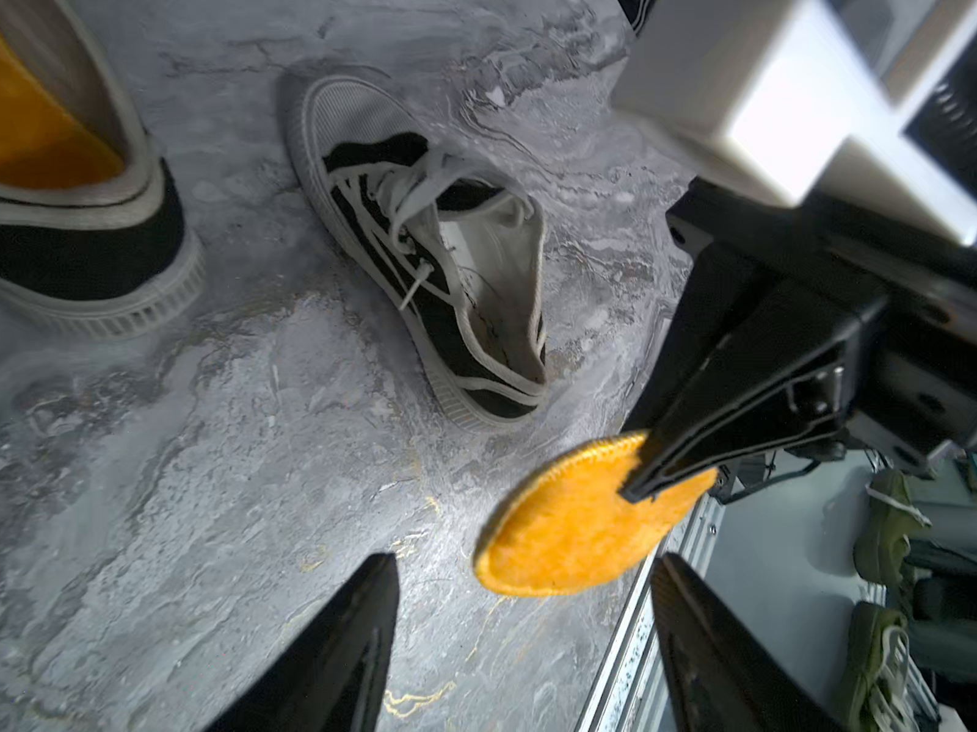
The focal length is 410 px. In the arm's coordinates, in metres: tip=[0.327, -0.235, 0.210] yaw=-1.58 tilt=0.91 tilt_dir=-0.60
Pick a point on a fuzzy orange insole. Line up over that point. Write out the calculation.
Fuzzy orange insole: pixel (43, 154)
Where the gripper would land: (342, 504)
Gap right in the picture ≈ -0.144 m
Gap up in the picture ≈ 0.148 m
Picture right, in the arm's axes = (cos(yaw), sin(yaw)) = (cos(-1.58), sin(-1.58)) = (-0.009, -1.000)
Picture up, in the arm's axes = (-sin(yaw), cos(yaw)) = (1.000, -0.009)
Move = gap right × picture right + gap up × picture up = -0.144 × (-0.009, -1.000) + 0.148 × (1.000, -0.009) = (0.149, 0.143) m
Target = tip + move = (0.327, -0.235) + (0.149, 0.143) = (0.476, -0.092) m
Distance to move = √(0.149² + 0.143²) = 0.207 m
Lined up to begin with (within 0.02 m)? 0.207 ≥ 0.02, so no
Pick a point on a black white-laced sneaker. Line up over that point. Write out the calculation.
Black white-laced sneaker: pixel (393, 176)
Where the gripper would land: (342, 504)
Gap right in the picture ≈ -0.005 m (as if seen from straight overhead; perspective puts the point's pixel right of the landing spot)
Gap up in the picture ≈ 0.169 m
Picture right, in the arm's axes = (cos(yaw), sin(yaw)) = (cos(-1.58), sin(-1.58)) = (-0.009, -1.000)
Picture up, in the arm's axes = (-sin(yaw), cos(yaw)) = (1.000, -0.009)
Move = gap right × picture right + gap up × picture up = -0.005 × (-0.009, -1.000) + 0.169 × (1.000, -0.009) = (0.169, 0.003) m
Target = tip + move = (0.327, -0.235) + (0.169, 0.003) = (0.496, -0.232) m
Distance to move = √(0.169² + 0.003²) = 0.169 m
Lined up to begin with (within 0.02 m)? 0.169 ≥ 0.02, so no
